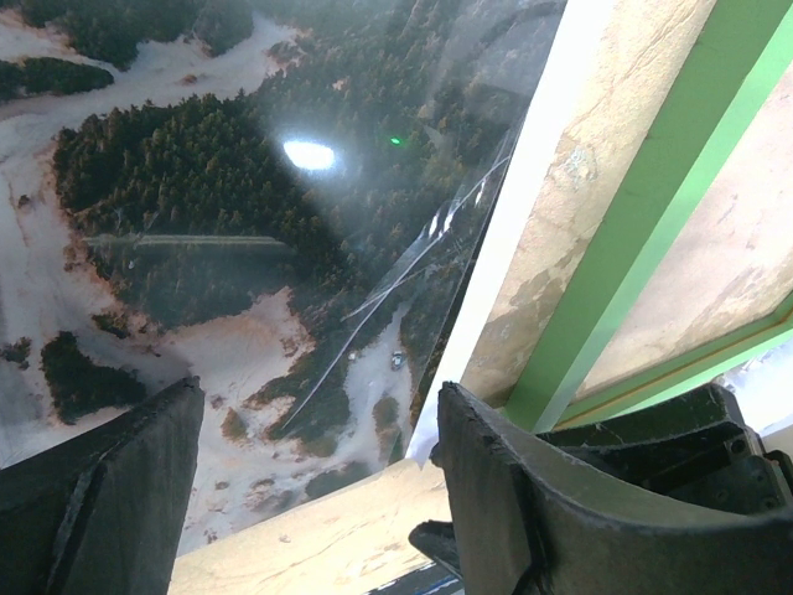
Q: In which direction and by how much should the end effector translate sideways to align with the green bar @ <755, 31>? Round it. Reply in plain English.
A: It's 5 in to the right.
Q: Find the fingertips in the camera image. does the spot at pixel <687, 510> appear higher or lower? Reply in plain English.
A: In the camera image, the spot at pixel <687, 510> appears lower than the fingertips.
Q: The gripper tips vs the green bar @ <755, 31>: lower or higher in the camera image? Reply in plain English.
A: In the camera image, the gripper tips appear lower than the green bar @ <755, 31>.
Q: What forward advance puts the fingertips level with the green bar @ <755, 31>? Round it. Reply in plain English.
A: Roughly 3 in ahead of the tips.
